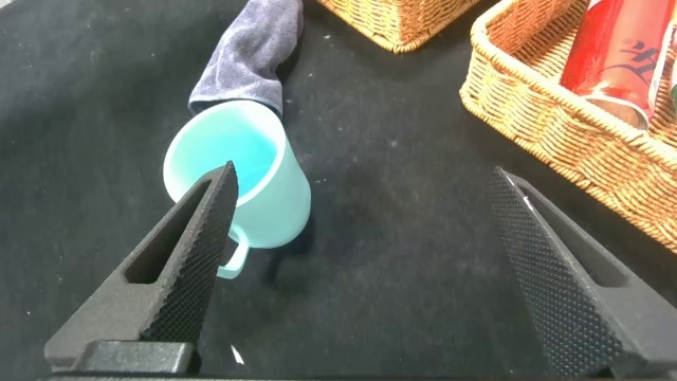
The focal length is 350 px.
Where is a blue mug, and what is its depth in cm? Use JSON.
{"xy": [249, 175], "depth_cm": 27.4}
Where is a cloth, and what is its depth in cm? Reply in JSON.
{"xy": [249, 58], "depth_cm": 32.9}
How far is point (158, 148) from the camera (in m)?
0.35
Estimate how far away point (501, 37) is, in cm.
27.6
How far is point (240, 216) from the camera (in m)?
0.21
